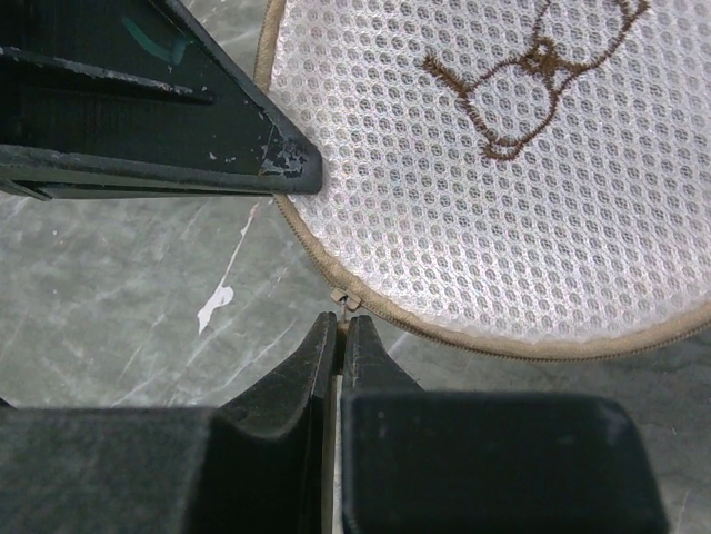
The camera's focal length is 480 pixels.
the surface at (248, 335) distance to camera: 28.7 centimeters
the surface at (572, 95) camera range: 12.9 centimeters
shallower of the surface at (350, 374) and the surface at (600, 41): the surface at (350, 374)
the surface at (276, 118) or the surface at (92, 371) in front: the surface at (276, 118)
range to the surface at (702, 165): 12.5 centimeters
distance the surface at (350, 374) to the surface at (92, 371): 28.4 centimeters
